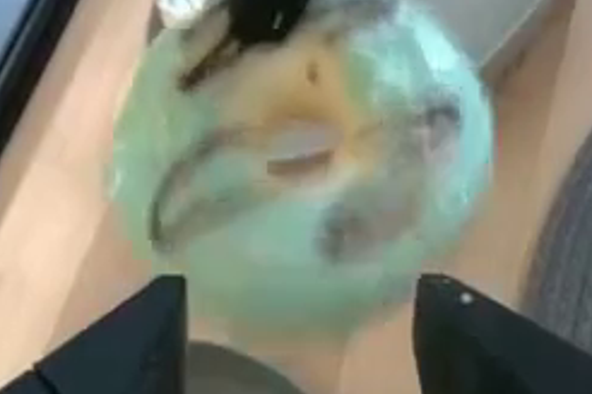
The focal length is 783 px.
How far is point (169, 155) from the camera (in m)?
0.158
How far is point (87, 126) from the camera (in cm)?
39.3
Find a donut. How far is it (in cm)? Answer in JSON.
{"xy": [299, 186], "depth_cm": 15.0}
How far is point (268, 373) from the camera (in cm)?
24.6
